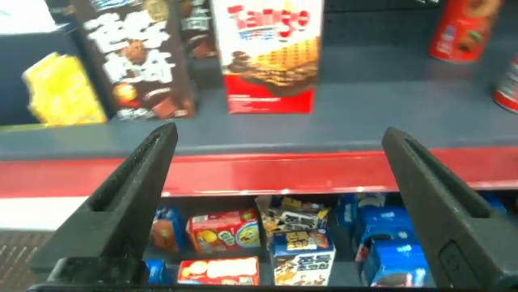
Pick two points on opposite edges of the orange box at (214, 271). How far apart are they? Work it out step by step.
Physical span ~ 15.1 cm
Opposite edges: (179, 271), (258, 271)
Apparent span = 258 - 179 = 79 px
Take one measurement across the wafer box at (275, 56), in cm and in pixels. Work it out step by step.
Physical span ~ 9.8 cm
Opposite edges: (220, 56), (318, 56)
Apparent span = 318 - 220 = 98 px
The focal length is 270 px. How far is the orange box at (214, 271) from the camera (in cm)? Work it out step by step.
Depth = focal length * physical span / apparent span = 270 * 15.1 / 79 = 51.6 cm
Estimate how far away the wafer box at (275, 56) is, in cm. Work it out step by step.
Depth = focal length * physical span / apparent span = 270 * 9.8 / 98 = 27.0 cm
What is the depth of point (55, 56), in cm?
26.5
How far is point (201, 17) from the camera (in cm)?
41.2
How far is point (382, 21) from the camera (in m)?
0.463
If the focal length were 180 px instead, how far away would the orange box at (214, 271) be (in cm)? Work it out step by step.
Depth = focal length * physical span / apparent span = 180 * 15.1 / 79 = 34.4 cm
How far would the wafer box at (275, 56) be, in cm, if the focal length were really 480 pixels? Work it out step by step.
Depth = focal length * physical span / apparent span = 480 * 9.8 / 98 = 48.0 cm
